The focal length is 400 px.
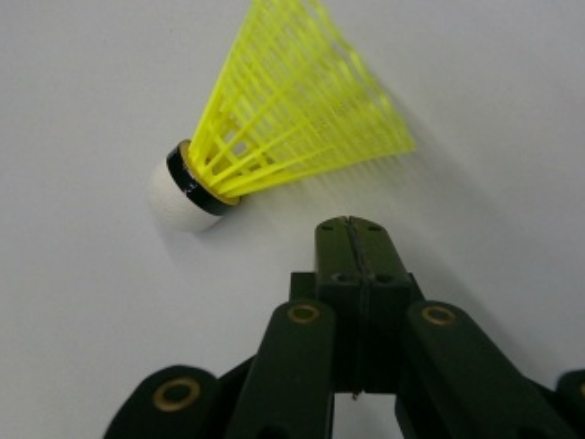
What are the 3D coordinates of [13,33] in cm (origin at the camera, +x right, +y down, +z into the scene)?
(-13.5, -9.0, 19.6)

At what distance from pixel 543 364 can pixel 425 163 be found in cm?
7.0

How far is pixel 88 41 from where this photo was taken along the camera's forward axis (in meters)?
0.185

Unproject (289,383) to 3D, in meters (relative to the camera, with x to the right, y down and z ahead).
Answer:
(0.000, 0.022, 0.054)

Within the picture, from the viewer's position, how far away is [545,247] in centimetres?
11.8

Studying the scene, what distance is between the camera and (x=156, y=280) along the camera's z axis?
14.1cm

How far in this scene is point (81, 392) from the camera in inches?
5.26

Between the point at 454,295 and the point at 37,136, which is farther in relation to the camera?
the point at 37,136

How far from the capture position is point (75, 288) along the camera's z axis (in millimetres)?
146

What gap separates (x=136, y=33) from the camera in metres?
0.181

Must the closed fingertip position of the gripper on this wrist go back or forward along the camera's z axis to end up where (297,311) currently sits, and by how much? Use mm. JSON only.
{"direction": "back", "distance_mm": 39}

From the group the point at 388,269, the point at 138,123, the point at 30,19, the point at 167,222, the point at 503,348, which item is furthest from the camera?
the point at 30,19

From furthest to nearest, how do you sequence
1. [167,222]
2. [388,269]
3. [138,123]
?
[138,123], [167,222], [388,269]

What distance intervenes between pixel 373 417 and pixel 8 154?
0.584ft

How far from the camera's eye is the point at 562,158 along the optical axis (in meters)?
0.125

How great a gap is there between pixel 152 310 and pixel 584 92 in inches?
6.50

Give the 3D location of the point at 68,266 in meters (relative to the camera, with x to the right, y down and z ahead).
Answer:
(-0.083, 0.017, 0.150)

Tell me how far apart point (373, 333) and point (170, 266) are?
0.088m

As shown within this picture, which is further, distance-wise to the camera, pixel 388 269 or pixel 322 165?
pixel 322 165

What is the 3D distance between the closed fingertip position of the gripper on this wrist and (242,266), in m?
0.039

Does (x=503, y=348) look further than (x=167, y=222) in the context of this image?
No

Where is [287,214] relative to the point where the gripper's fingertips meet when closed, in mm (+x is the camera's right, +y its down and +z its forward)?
(-14, -10, 27)

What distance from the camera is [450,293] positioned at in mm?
119

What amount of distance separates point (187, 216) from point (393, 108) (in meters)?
0.082

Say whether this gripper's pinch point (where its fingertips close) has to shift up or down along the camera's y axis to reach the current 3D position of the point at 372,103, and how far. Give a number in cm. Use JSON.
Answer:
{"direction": "up", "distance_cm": 5.0}

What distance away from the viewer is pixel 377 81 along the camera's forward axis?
148 mm

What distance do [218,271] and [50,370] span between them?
6.7 cm
